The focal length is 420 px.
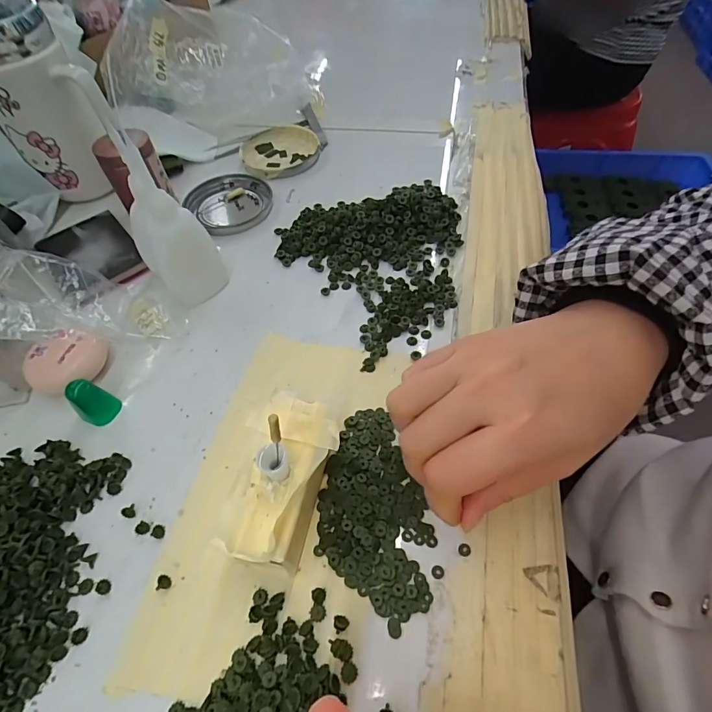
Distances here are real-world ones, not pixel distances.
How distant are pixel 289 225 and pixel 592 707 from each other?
16.16 inches

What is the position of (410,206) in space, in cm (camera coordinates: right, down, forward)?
(4.4, -12.3, 34.4)

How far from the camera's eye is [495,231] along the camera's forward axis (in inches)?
13.29

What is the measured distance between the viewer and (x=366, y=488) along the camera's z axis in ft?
0.740

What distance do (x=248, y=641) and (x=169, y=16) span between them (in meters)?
0.566

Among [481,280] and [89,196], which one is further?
[89,196]

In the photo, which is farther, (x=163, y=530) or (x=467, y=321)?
(x=467, y=321)

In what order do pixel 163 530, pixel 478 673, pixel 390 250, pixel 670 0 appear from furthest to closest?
pixel 670 0
pixel 390 250
pixel 163 530
pixel 478 673

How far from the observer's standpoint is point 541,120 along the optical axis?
3.462 feet

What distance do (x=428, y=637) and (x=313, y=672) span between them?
0.053m

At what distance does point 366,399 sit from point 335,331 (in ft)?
0.194

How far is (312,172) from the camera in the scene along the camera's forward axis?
1.395 ft

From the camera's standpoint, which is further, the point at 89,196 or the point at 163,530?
the point at 89,196

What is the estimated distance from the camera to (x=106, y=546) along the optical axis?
0.219 m

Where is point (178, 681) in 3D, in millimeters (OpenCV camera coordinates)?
(-78, 143, 185)

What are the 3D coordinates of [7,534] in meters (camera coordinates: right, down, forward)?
(-0.179, 0.091, 0.216)

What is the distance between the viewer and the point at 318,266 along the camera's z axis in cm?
33.1

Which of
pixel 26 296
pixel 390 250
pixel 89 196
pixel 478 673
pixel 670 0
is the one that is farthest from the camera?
pixel 670 0

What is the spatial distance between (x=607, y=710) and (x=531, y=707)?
153 mm

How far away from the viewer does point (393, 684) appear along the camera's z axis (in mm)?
180

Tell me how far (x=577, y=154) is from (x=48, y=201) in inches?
41.30

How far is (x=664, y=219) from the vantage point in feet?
0.898

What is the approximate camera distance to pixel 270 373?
0.279m
